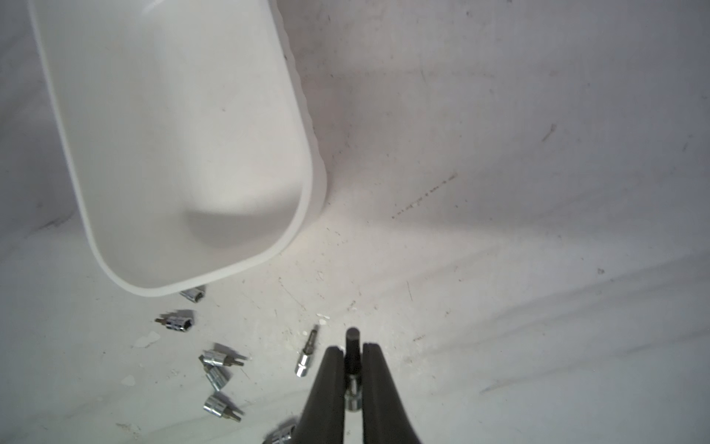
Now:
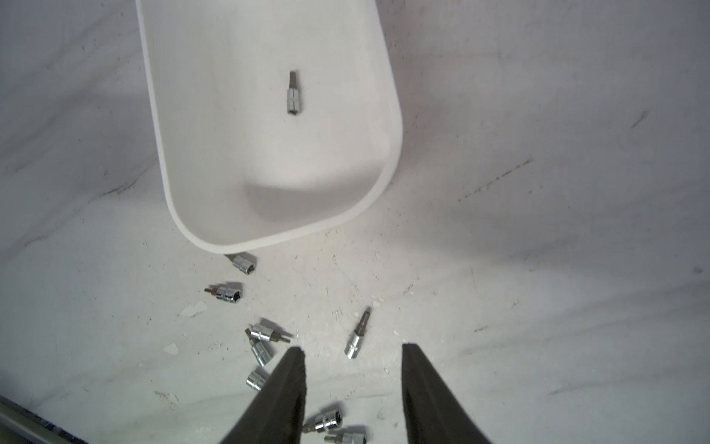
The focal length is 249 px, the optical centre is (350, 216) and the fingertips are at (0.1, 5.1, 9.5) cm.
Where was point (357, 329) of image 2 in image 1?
[305, 348]
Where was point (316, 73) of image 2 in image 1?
[237, 97]
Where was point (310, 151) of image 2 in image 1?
[244, 174]
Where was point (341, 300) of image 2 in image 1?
[289, 320]
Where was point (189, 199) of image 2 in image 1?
[118, 248]
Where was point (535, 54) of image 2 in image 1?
[454, 70]
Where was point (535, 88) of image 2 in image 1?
[456, 104]
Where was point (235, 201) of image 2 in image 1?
[176, 232]
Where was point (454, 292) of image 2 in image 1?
[393, 305]
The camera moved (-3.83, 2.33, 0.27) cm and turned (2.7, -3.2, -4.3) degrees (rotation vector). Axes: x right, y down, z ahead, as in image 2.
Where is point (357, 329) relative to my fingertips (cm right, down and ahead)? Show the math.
Match in image 1: (305, 348)
Lens distortion: small
Without the rotation = (305, 348) rotated by (-2.7, 3.2, 4.3) degrees = (308, 359)
Disparity in x = 308 - 357 = -49 px
Pixels from centre = 308 - 350 = -42 px
Depth = (focal length * move right - pixels from centre * move ahead) / disparity = (249 * (-3.83) - (-42) * 0.27) / (-49) = (-953.67 - (-11.34)) / (-49) = -942.33 / (-49) = 19.2 cm
Right of the camera ~ 0.5 cm
Down from the camera ~ 8.1 cm
Offset = (right, down, depth) - fingertips = (0.5, 8.1, 19.2) - (0.1, 5.1, 9.5) = (0.4, 3.0, 9.7) cm
Would closing now pinch that exact spot? no
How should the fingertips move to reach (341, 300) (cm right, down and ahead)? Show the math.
Match in image 1: (289, 320)
Lens distortion: small
Without the rotation = (289, 320) rotated by (-2.7, 3.2, 4.3) degrees = (294, 328)
Disparity in x = 294 - 341 = -47 px
Pixels from centre = 294 - 350 = -56 px
Depth = (focal length * move right - pixels from centre * move ahead) / disparity = (249 * (-3.83) - (-56) * 0.27) / (-47) = (-953.67 - (-15.12)) / (-47) = -938.55 / (-47) = 20.0 cm
Right of the camera ~ -0.7 cm
Down from the camera ~ 6.3 cm
Offset = (right, down, depth) - fingertips = (-0.7, 6.3, 20.0) - (0.1, 5.1, 9.5) = (-0.8, 1.2, 10.5) cm
Would closing now pinch that exact spot? no
